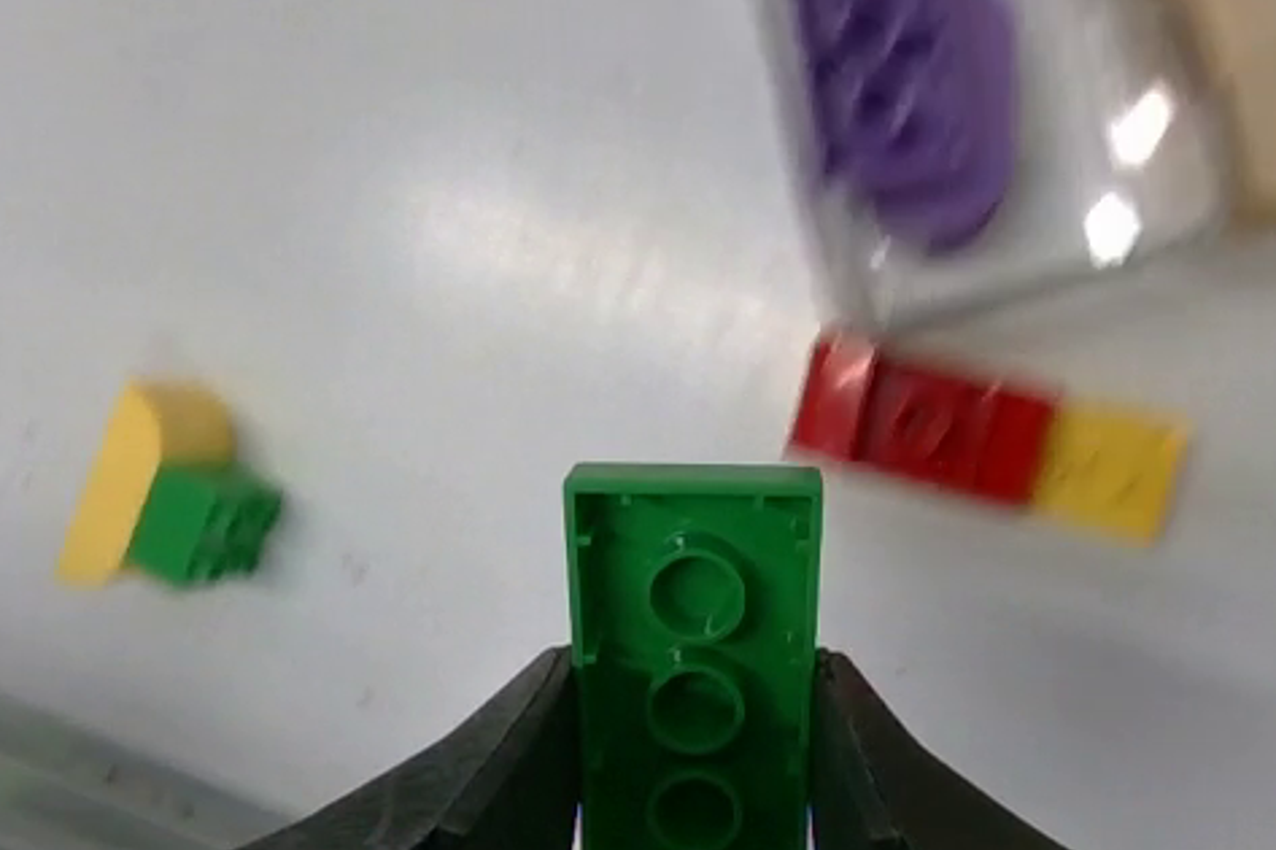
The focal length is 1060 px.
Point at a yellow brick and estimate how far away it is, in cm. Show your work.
Location: (1110, 465)
Opposite edges: (1047, 451), (1175, 485)
Size in pixels = sqrt((1175 - 1047)^2 + (485 - 451)^2) = 132 px
Actual size ≈ 3.4 cm
Depth = focal length * actual size / size in pixels = 1060 * 3.4 / 132 = 27.3 cm
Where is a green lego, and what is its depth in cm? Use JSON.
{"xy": [691, 559], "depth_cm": 12.9}
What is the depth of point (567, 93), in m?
0.29
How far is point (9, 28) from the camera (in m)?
0.32
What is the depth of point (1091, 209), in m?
0.27
